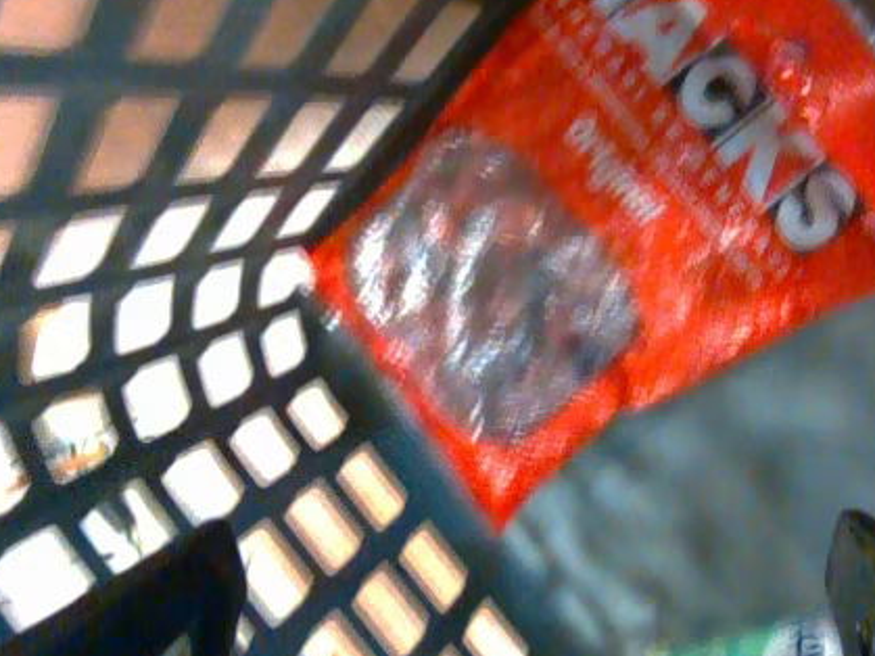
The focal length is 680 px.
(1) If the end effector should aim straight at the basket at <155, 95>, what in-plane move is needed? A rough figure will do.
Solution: Left by 74 millimeters; up by 53 millimeters
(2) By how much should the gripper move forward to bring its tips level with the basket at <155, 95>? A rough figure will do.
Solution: 65 millimeters
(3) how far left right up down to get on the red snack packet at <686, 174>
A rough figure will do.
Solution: Right by 35 millimeters; up by 30 millimeters
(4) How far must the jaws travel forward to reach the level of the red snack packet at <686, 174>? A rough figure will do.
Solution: 91 millimeters
